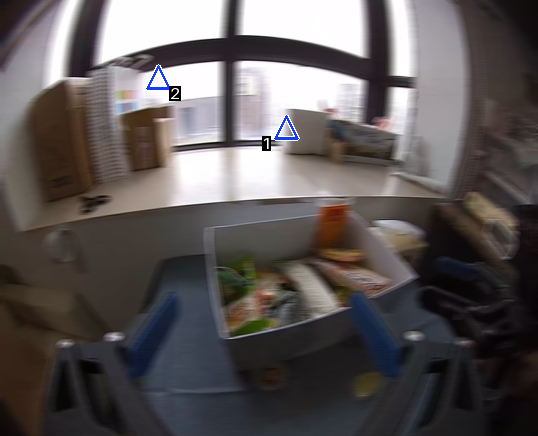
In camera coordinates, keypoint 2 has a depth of 61.4 cm.
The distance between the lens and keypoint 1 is 71.4 cm.
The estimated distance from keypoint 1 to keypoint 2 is 61.5 cm.
